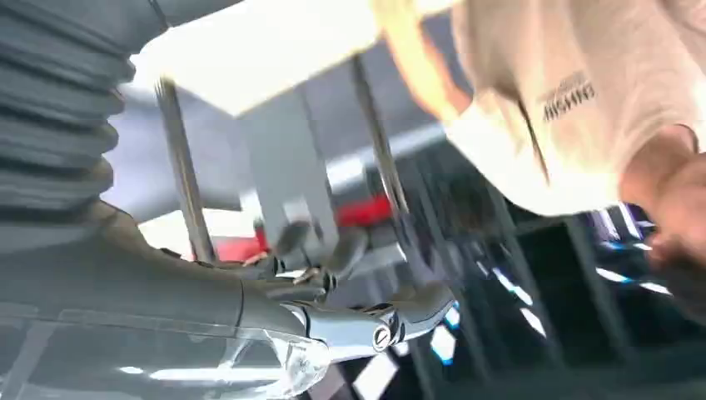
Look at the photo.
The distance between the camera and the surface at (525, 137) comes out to 24.5 in.
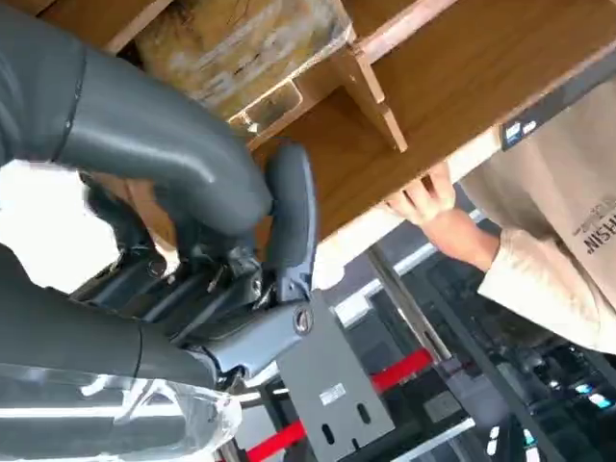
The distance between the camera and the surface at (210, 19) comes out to 5.4 in.
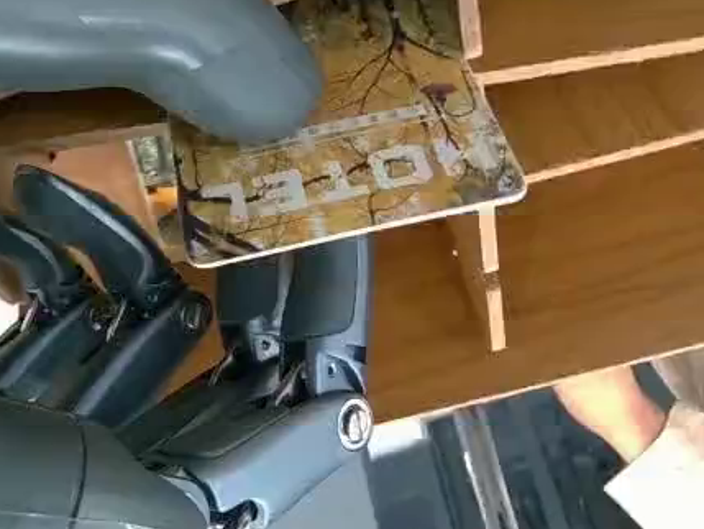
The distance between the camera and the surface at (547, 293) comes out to 8.8 in.
